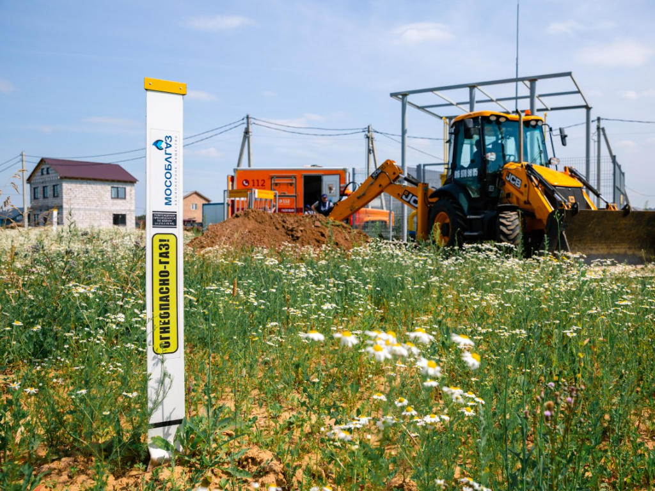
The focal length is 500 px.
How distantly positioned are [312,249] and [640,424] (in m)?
6.77

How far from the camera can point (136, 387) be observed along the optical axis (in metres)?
3.12

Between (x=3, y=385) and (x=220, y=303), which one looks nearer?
(x=3, y=385)

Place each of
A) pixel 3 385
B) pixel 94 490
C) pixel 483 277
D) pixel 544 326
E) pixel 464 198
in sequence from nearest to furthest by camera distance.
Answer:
pixel 94 490 < pixel 3 385 < pixel 544 326 < pixel 483 277 < pixel 464 198

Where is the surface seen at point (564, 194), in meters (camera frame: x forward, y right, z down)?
(9.86, 4.67, -1.02)

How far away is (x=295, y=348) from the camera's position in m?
4.01

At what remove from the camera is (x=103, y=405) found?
8.91 feet

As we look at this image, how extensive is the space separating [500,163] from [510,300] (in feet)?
21.3

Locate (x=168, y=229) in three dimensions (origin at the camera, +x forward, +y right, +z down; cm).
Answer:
(253, -81, -8)

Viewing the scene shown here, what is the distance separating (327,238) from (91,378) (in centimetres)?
865

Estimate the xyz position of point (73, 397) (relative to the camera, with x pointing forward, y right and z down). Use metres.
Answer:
(2.77, -1.41, 0.84)

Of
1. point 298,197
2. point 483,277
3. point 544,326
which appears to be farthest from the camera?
point 298,197

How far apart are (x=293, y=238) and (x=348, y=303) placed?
6.18 metres

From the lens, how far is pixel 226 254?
28.0 feet

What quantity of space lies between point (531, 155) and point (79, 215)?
4814 centimetres

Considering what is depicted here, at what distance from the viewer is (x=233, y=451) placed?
2766 mm

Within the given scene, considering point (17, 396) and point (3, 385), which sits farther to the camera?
point (3, 385)

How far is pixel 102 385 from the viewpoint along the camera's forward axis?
2.88m

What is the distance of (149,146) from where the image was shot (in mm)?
2461

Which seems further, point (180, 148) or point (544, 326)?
point (544, 326)

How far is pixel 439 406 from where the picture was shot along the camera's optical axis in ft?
10.1

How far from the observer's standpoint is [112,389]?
2975mm

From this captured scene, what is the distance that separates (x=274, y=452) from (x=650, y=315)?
11.5ft
